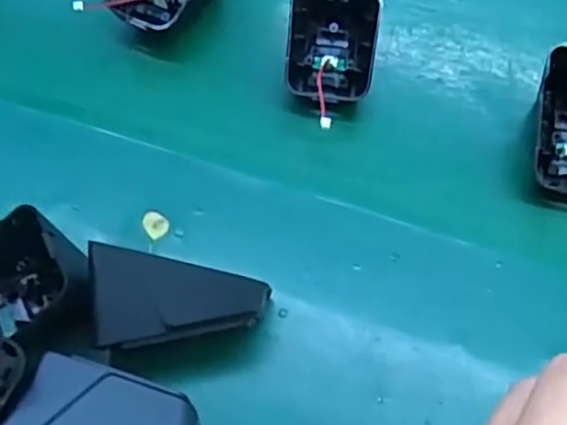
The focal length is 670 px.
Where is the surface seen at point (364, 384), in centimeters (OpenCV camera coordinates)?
(3.2, 6.9, 26.9)

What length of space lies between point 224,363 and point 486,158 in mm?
162

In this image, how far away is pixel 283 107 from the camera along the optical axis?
348mm

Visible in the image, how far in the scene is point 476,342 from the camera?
0.273 m

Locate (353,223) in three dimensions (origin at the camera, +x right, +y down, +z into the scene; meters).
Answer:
(0.033, 0.005, 0.308)

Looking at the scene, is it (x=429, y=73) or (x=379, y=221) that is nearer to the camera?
(x=379, y=221)

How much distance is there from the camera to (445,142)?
33.4cm

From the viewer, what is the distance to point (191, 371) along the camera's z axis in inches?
10.59

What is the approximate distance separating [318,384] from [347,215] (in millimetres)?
81

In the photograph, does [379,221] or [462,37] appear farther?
[462,37]

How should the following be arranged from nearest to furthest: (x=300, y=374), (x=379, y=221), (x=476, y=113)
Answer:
(x=300, y=374)
(x=379, y=221)
(x=476, y=113)

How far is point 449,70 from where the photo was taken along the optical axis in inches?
14.04

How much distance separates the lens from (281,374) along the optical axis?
270mm

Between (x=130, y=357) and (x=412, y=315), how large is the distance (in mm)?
116

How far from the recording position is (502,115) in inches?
13.47

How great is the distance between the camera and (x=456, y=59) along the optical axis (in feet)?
1.180

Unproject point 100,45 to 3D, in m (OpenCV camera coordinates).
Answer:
(-0.100, -0.092, 0.370)

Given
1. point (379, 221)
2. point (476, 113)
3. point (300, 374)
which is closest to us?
point (300, 374)

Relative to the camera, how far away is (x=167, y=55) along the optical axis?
36.7 centimetres

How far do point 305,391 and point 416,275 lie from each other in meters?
0.070

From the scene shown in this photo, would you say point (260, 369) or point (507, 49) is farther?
point (507, 49)

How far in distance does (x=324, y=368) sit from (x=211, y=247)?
2.85 inches

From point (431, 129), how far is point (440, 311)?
0.102 metres
